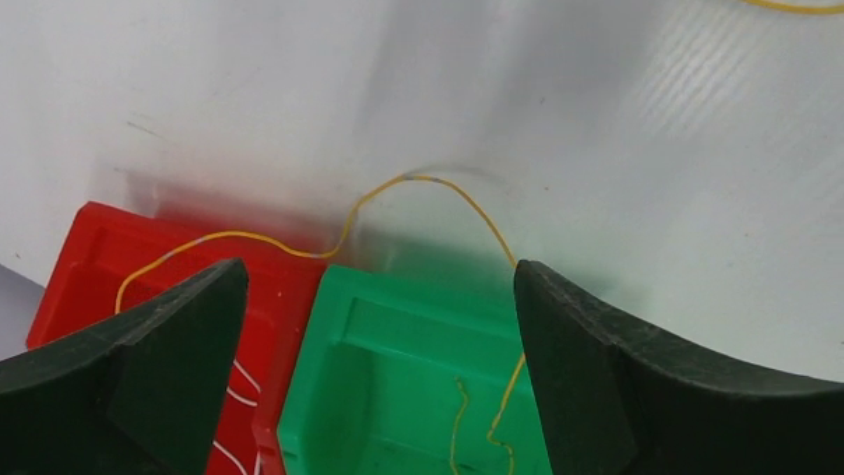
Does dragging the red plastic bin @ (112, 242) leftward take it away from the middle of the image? yes
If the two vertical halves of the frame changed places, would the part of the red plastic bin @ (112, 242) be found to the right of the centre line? yes
